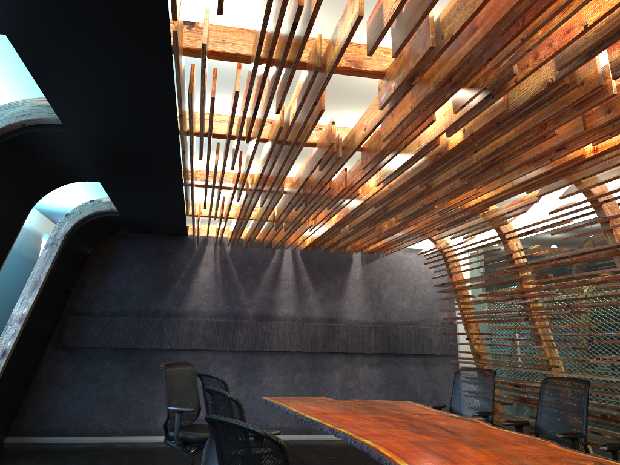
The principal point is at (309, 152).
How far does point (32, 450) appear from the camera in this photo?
7070 mm

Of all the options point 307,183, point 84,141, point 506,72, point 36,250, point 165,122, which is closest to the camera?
point 506,72

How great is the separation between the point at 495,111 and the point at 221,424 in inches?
95.8

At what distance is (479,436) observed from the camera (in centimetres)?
420

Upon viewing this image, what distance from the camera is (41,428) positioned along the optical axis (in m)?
7.64

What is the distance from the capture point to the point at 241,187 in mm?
5258

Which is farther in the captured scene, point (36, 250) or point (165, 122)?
point (36, 250)

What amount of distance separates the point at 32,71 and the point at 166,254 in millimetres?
5930

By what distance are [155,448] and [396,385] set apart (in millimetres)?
3868

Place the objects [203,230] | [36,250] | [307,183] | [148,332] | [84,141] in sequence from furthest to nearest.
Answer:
[36,250], [203,230], [148,332], [307,183], [84,141]

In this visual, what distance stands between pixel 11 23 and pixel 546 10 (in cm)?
264

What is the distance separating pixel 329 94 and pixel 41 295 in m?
4.79

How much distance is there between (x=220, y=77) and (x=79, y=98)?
3.86ft

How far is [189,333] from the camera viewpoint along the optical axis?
331 inches

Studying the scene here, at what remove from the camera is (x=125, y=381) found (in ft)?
26.4

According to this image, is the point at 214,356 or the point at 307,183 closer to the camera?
the point at 307,183

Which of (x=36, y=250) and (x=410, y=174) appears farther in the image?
(x=36, y=250)

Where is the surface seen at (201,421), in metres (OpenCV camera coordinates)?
(-1.65, 4.08, 8.07)

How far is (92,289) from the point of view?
27.4 feet

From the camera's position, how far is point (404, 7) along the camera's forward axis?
2627 mm

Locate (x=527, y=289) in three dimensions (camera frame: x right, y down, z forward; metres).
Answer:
(2.40, 1.50, 5.86)

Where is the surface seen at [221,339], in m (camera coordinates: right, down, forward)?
(-1.41, 2.98, 8.48)

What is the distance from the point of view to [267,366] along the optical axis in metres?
8.51
